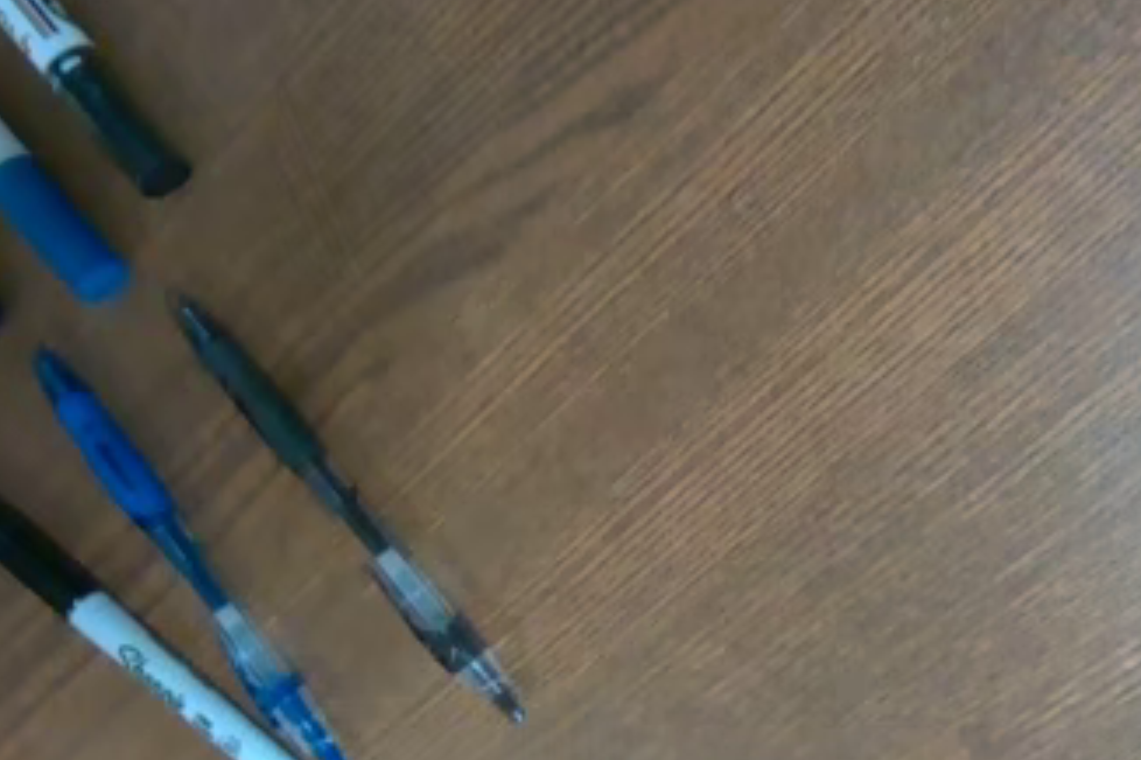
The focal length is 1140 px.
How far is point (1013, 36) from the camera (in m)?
0.26
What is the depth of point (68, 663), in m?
0.34
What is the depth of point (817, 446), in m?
0.28
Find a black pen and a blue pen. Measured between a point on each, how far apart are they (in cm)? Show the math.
Black pen: at (439, 625), depth: about 31.0 cm
Blue pen: at (120, 467), depth: about 31.0 cm
Gap across the image: about 9.8 cm
Depth gap = 31.0 - 31.0 = 0.0 cm
Straight-line distance = sqrt(gap across the image^2 + depth gap^2) = sqrt(9.8^2 + 0.0^2) = 9.8 cm
